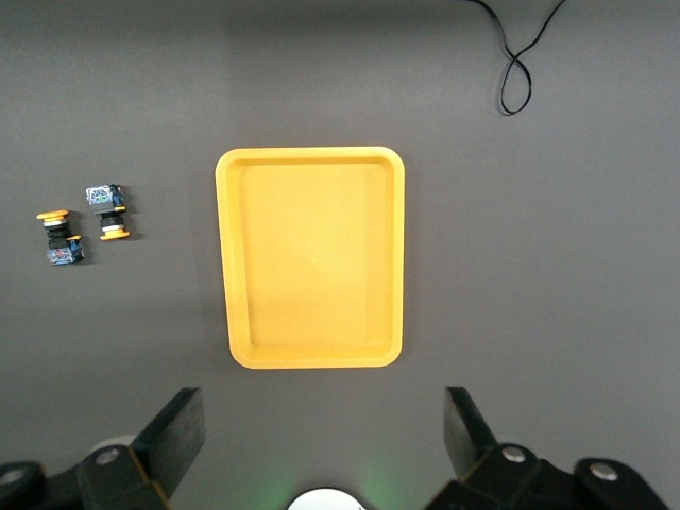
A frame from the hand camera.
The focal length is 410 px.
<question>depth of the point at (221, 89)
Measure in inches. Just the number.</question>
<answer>22.9</answer>
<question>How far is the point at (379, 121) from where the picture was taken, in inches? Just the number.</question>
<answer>23.3</answer>
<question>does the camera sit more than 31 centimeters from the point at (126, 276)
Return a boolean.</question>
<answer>True</answer>
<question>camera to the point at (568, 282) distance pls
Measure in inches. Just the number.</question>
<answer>25.3</answer>
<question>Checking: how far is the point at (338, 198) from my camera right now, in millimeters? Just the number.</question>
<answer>612</answer>
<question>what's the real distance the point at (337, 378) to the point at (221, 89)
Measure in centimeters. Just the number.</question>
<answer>47.9</answer>
